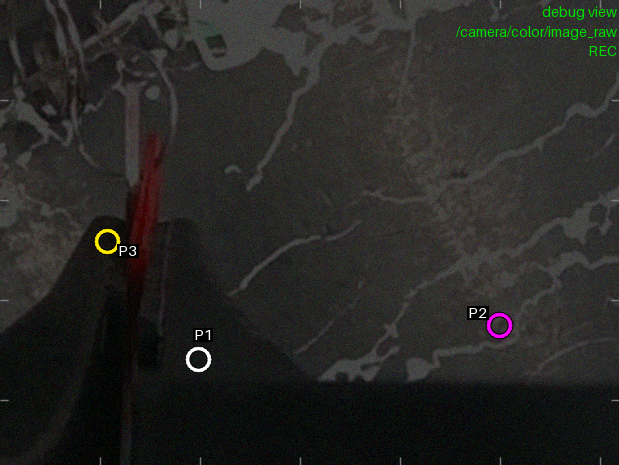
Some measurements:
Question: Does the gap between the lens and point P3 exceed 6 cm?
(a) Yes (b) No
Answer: a

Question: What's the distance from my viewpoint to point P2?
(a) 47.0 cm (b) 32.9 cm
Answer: b

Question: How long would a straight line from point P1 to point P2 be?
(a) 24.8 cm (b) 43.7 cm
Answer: a

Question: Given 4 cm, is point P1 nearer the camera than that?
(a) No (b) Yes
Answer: a

